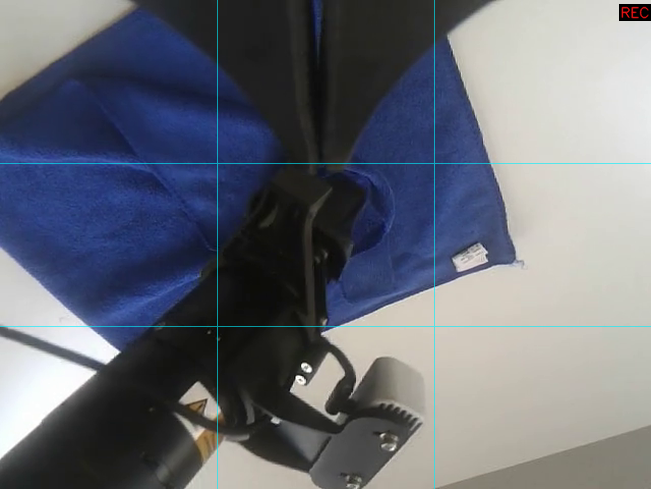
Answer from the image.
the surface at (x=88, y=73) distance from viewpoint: 312 mm
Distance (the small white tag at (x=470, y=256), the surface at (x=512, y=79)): 143 mm
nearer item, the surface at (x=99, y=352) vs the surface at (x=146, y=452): The surface at (x=146, y=452)
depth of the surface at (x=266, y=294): 260 mm
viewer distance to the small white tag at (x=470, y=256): 418 mm
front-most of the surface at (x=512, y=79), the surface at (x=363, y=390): The surface at (x=363, y=390)
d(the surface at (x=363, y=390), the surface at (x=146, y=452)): 97 mm
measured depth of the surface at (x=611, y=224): 406 mm
